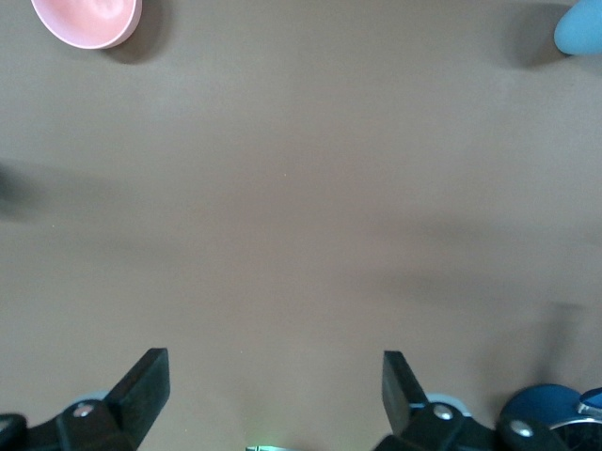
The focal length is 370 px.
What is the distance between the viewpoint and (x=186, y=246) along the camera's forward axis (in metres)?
0.58

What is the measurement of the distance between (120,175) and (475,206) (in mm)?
539

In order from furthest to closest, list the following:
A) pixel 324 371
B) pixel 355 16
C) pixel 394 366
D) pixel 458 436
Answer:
pixel 324 371 → pixel 355 16 → pixel 394 366 → pixel 458 436

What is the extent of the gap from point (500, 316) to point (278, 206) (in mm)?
398

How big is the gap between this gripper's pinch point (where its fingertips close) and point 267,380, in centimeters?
52.7

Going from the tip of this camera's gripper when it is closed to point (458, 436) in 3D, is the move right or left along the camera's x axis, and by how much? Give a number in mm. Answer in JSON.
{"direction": "right", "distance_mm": 52}

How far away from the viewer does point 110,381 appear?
66.6cm

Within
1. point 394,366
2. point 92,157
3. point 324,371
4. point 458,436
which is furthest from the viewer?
point 324,371

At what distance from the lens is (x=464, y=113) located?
0.50 meters

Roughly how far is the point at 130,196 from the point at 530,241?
0.62 m

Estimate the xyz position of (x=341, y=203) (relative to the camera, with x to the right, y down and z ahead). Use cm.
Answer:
(5.8, -3.5, 54.9)

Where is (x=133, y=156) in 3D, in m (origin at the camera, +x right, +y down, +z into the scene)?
(-0.258, -0.107, 0.548)

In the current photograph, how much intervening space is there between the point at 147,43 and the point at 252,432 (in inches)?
26.69

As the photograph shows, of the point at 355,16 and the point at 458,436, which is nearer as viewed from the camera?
the point at 458,436

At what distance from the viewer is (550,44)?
0.47m

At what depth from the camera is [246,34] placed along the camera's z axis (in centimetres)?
49.3

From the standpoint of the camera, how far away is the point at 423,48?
1.591 feet

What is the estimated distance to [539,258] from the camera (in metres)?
0.55

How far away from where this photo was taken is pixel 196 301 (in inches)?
23.97

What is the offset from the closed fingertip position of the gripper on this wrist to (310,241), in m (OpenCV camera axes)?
(0.022, -0.038, 0.404)

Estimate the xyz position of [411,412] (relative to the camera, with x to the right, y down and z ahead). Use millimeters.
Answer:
(34, 58, 112)

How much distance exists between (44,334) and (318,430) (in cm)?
52.5

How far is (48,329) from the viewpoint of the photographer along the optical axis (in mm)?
641

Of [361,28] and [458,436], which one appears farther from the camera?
[361,28]

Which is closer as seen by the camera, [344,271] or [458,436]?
[458,436]

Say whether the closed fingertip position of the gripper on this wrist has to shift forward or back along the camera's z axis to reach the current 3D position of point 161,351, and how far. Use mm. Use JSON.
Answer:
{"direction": "back", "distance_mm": 23}

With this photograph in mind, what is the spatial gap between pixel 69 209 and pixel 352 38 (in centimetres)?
50.2
